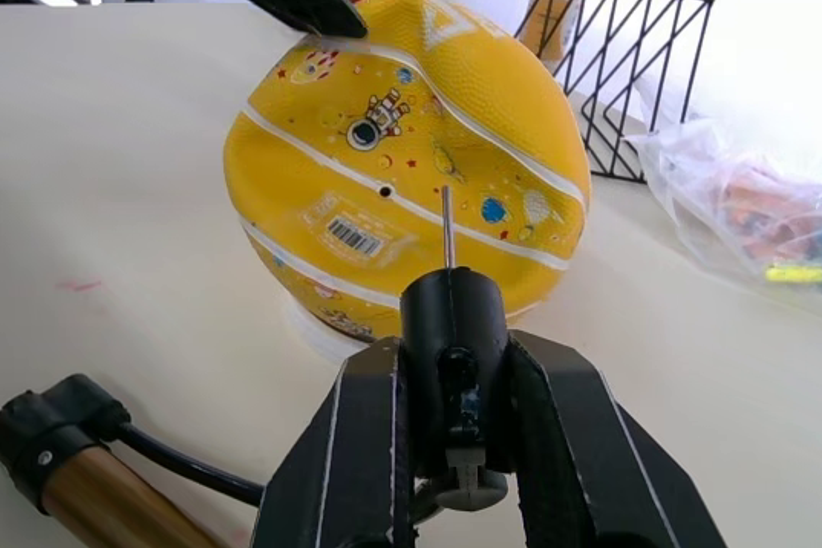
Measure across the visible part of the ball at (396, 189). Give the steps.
Real size ≈ 15.1 cm
Opposite edges: (274, 277), (552, 77)
Size in pixels = sqrt((552 - 274)^2 + (277 - 77)^2) = 342 px
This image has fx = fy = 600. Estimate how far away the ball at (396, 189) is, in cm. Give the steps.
Distance from the camera = focal length * real size / size in pixels = 600 * 15.1 / 342 = 26.5 cm
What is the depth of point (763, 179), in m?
0.52
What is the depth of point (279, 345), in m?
0.30
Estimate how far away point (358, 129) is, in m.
0.29
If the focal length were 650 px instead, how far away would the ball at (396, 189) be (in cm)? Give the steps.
Distance from the camera = focal length * real size / size in pixels = 650 * 15.1 / 342 = 28.7 cm
